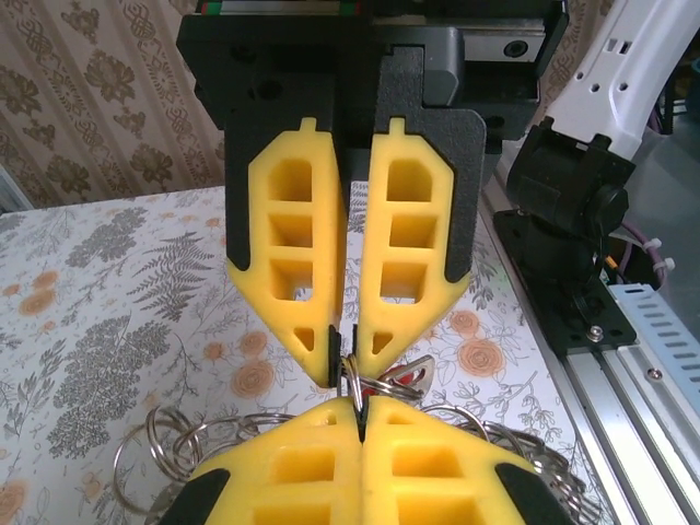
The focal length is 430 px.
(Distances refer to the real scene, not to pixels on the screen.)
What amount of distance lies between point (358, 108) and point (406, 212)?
39 millimetres

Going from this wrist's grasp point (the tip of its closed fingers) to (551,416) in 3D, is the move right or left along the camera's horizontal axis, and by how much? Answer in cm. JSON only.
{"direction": "right", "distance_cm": 15.0}

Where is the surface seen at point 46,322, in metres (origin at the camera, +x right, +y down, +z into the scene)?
(-0.341, 0.065, 0.468)

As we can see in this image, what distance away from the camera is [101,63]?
0.575 metres

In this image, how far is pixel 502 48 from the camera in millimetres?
110

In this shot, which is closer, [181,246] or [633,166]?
[633,166]

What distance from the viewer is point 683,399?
0.322 meters

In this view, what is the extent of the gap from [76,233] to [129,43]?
26.9 centimetres

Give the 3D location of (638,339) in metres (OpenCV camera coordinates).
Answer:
(0.245, 0.066, 0.363)

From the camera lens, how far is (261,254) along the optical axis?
0.103m

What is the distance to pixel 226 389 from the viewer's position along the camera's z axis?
37.7 cm

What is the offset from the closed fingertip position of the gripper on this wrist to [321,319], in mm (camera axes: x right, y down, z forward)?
(-10, -21, 9)

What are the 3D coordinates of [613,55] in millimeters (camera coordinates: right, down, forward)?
(184, -148, 299)

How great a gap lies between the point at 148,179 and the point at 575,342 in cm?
65.9

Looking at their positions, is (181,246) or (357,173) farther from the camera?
(181,246)

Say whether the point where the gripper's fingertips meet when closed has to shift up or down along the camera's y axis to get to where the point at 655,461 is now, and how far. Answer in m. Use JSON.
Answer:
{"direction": "down", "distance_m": 0.104}

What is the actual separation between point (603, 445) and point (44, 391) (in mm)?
483

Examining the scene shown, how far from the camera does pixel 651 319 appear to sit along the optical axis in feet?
1.244

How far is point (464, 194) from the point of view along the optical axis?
9.8cm

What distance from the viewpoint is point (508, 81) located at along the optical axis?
0.400 feet

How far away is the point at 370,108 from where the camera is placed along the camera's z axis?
0.119m

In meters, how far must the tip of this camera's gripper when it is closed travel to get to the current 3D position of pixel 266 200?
0.055

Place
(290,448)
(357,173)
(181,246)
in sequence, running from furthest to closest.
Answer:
(181,246)
(357,173)
(290,448)

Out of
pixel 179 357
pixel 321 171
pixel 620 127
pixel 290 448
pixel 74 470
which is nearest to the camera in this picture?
pixel 290 448

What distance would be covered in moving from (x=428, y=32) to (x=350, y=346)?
32.4cm

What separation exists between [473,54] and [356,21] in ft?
0.109

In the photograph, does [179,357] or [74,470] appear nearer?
[74,470]
